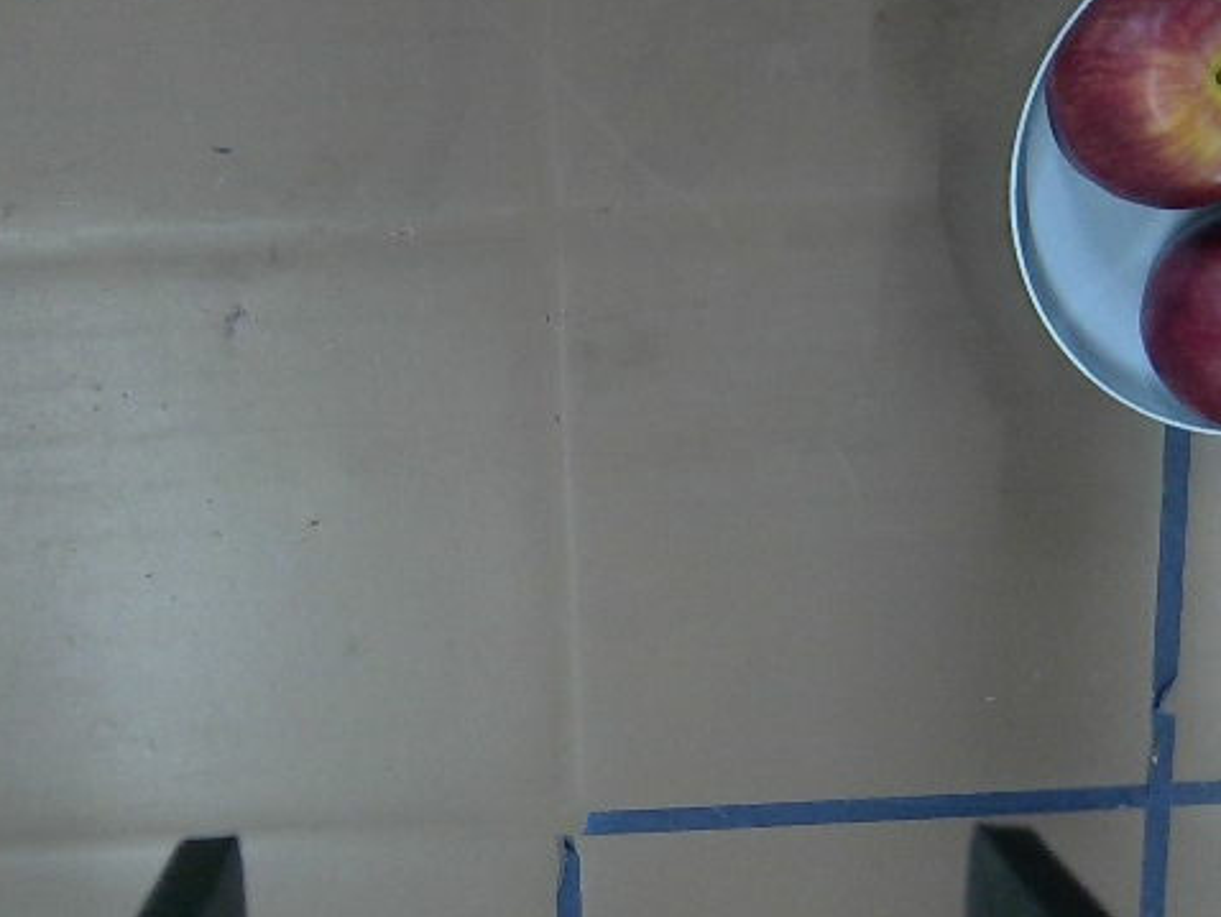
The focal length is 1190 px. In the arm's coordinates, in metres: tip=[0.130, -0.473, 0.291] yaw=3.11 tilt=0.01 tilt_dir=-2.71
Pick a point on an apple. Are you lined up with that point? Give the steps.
Apple: pixel (1183, 85)
Going straight down, the gripper lands at: (543, 509)
Offset right in the image ≈ 0.194 m
Offset up in the image ≈ 0.139 m
Image right, in the arm's axes = (cos(yaw), sin(yaw)) = (cos(3.11), sin(3.11)) = (-1.000, 0.032)
Image up, in the arm's axes = (-sin(yaw), cos(yaw)) = (-0.032, -1.000)
Move = offset right * image right + offset up * image up = 0.194 * (-1.000, 0.032) + 0.139 * (-0.032, -1.000) = (-0.198, -0.133) m
Goal = tip + move = (0.130, -0.473) + (-0.198, -0.133) = (-0.068, -0.606) m
Length of the move = sqrt((-0.198)^2 + (-0.133)^2) = 0.239 m
Lined up (within 0.02 m)? 0.239 >= 0.02, so no
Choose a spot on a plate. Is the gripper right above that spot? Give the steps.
Plate: pixel (1086, 246)
Going straight down, the gripper lands at: (543, 509)
Offset right in the image ≈ 0.199 m
Offset up in the image ≈ 0.094 m
Image right, in the arm's axes = (cos(yaw), sin(yaw)) = (cos(3.11), sin(3.11)) = (-1.000, 0.032)
Image up, in the arm's axes = (-sin(yaw), cos(yaw)) = (-0.032, -1.000)
Move = offset right * image right + offset up * image up = 0.199 * (-1.000, 0.032) + 0.094 * (-0.032, -1.000) = (-0.202, -0.088) m
Goal = tip + move = (0.130, -0.473) + (-0.202, -0.088) = (-0.072, -0.561) m
Length of the move = sqrt((-0.202)^2 + (-0.088)^2) = 0.220 m
Lined up (within 0.02 m)? 0.220 >= 0.02, so no
